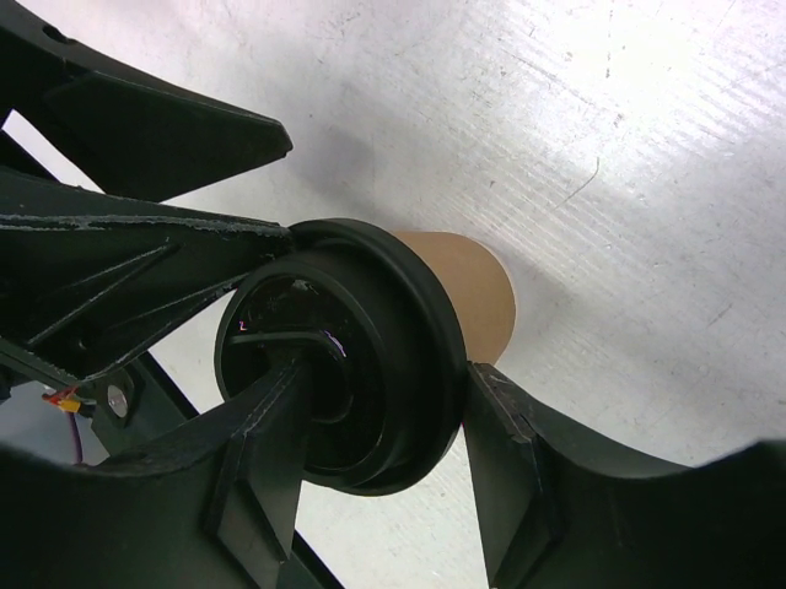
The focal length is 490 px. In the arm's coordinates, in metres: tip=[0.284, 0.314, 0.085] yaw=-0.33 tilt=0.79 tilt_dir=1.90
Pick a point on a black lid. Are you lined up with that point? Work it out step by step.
Black lid: at (370, 345)
Where the gripper would land, going straight down: (381, 353)
Offset right in the picture ~ 0.010 m (measured in the arm's xy plane; from this camera angle, the point appears left of the landing spot)
Offset up in the picture ~ 0.013 m
Picture right, in the arm's axes = (cos(yaw), sin(yaw)) = (cos(-0.33), sin(-0.33)) = (0.946, -0.324)
Picture up, in the arm's axes = (-sin(yaw), cos(yaw)) = (0.324, 0.946)
Move = offset right * picture right + offset up * picture up = 0.010 * (0.946, -0.324) + 0.013 * (0.324, 0.946) = (0.014, 0.009) m
Goal = tip + move = (0.284, 0.314) + (0.014, 0.009) = (0.298, 0.323) m
Length of the move = sqrt(0.014**2 + 0.009**2) = 0.017 m
Lined up (within 0.02 m)? 0.017 < 0.02, so yes
